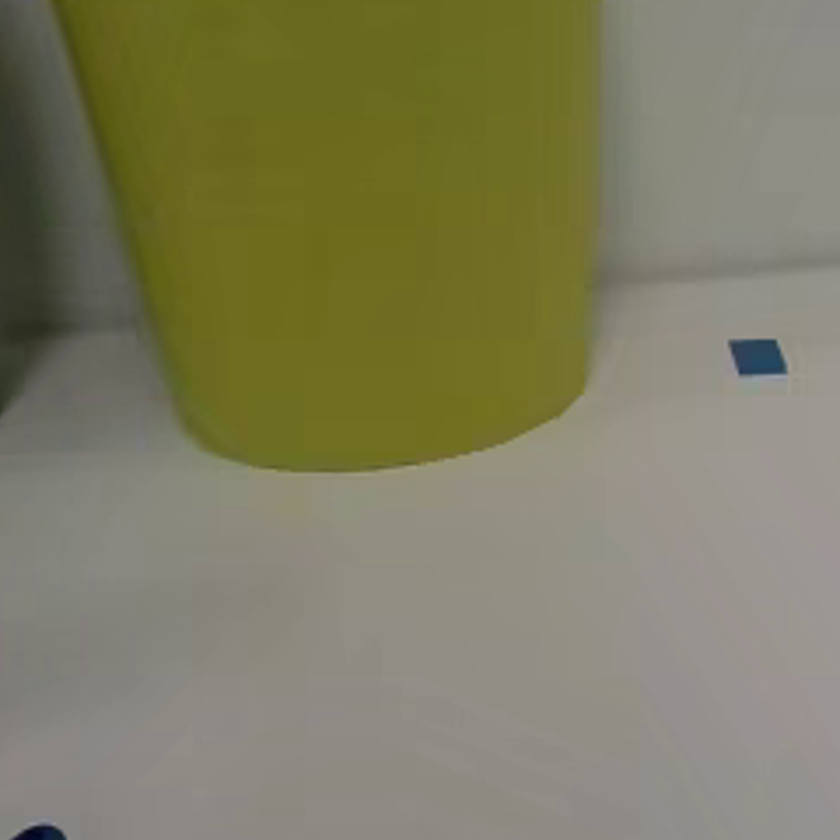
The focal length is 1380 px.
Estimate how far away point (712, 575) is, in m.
0.388
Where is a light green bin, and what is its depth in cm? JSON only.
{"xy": [337, 43], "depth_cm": 39.8}
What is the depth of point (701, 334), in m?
0.562
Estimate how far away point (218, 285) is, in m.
0.441
